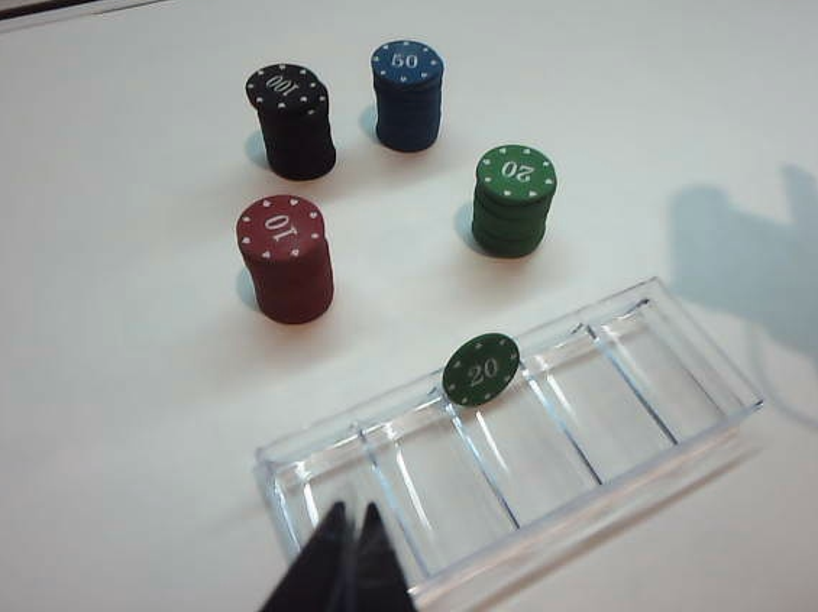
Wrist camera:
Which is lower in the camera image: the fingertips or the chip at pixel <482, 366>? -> The fingertips.
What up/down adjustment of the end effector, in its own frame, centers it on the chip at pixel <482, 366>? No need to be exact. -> Down: 10 centimeters.
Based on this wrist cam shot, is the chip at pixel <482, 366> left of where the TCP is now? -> no
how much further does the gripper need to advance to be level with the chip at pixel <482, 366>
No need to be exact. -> Roughly 17 centimeters.
